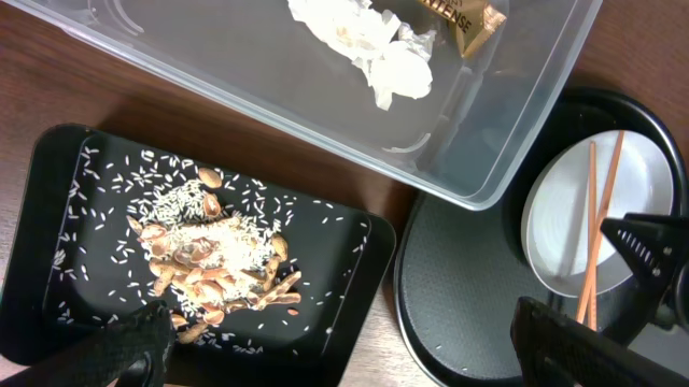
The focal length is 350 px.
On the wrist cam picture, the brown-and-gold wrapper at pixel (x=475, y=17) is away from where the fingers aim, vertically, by 7.7 cm up.
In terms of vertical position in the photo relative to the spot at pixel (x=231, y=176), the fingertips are further down.
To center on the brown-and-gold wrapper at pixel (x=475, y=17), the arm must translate right.
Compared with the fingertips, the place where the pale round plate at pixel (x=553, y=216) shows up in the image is higher.
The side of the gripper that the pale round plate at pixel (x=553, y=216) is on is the right.
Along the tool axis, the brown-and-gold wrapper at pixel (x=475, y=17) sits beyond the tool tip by 24.4 cm.
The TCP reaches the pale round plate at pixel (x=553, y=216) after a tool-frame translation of 22.7 cm right, 11.6 cm down and 25.8 cm forward.
